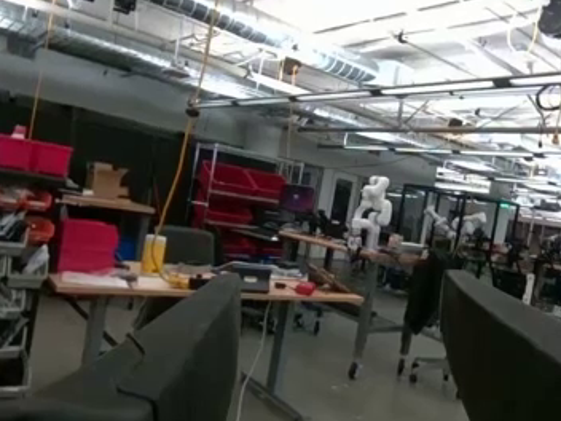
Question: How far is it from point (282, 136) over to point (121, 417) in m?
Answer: 6.24

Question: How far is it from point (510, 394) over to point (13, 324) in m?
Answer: 2.43

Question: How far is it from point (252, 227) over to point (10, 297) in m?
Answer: 3.56

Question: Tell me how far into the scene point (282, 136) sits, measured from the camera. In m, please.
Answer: 6.23

